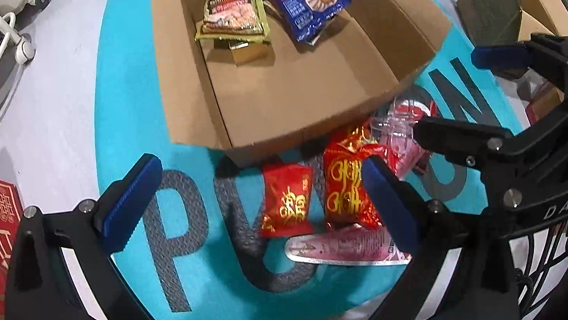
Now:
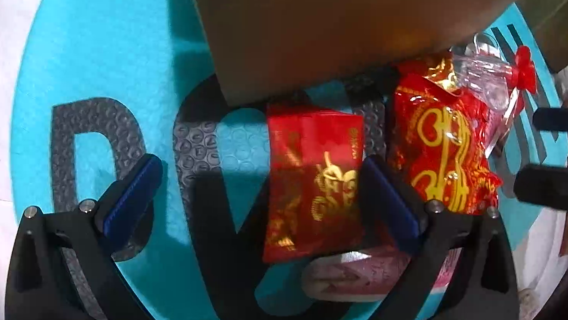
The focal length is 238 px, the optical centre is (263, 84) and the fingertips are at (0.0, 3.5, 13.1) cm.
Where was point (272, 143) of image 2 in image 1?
[264, 184]
